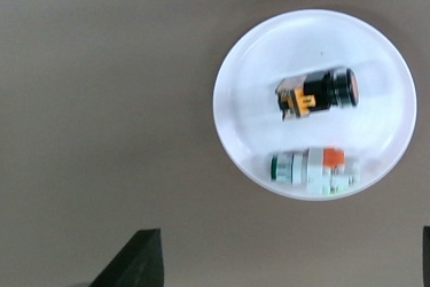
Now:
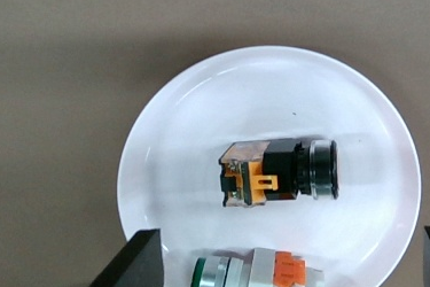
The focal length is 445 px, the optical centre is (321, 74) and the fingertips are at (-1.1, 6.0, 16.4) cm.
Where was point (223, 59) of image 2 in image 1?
[270, 22]
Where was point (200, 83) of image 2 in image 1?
[256, 40]
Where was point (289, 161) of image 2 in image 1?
[320, 86]
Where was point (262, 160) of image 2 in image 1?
[303, 87]
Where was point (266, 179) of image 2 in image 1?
[307, 99]
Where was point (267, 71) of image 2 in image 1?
[301, 26]
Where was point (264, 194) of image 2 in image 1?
[307, 109]
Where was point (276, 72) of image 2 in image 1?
[308, 26]
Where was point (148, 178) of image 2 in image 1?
[232, 109]
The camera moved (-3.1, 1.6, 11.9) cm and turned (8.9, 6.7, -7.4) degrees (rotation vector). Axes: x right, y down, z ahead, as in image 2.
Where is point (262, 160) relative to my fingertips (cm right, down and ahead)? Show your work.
In image 1: (303, 87)
Lens distortion: small
Without the rotation = (303, 87) rotated by (-8.9, -6.7, 7.4) degrees = (244, 152)
Parallax in x = 244 - 262 = -18 px
Pixels from centre = 244 - 321 = -77 px
Depth = (focal length × move right - pixels from centre × move ahead) / parallax = (445 × (-3.1) - (-77) × 11.9) / (-18) = (-1379.5 - (-916.3)) / (-18) = -463.2 / (-18) = 25.7 cm
Right of the camera = (x - centre x) × depth / focal length = (262 - 321) × 25.7 / 445 = -3.4 cm
Down from the camera = (y - centre y) × depth / focal length = (160 - 74) × 25.7 / 445 = 5.0 cm
Offset = (right, down, depth) - fingertips = (-3.4, 5.0, 25.7) - (-1.1, 6.0, 16.4) = (-2.3, -1.0, 9.3) cm
Between the fingers? no
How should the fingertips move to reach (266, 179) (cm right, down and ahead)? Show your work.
In image 1: (307, 99)
Lens distortion: small
Without the rotation = (307, 99) rotated by (-8.9, -6.7, 7.4) degrees = (246, 165)
Parallax in x = 246 - 266 = -20 px
Pixels from centre = 246 - 321 = -75 px
Depth = (focal length × move right - pixels from centre × move ahead) / parallax = (445 × (-3.1) - (-75) × 11.9) / (-20) = (-1379.5 - (-892.5)) / (-20) = -487 / (-20) = 24.4 cm
Right of the camera = (x - centre x) × depth / focal length = (266 - 321) × 24.4 / 445 = -3.0 cm
Down from the camera = (y - centre y) × depth / focal length = (179 - 74) × 24.4 / 445 = 5.8 cm
Offset = (right, down, depth) - fingertips = (-3.0, 5.8, 24.4) - (-1.1, 6.0, 16.4) = (-1.9, -0.2, 8.0) cm
Between the fingers? no
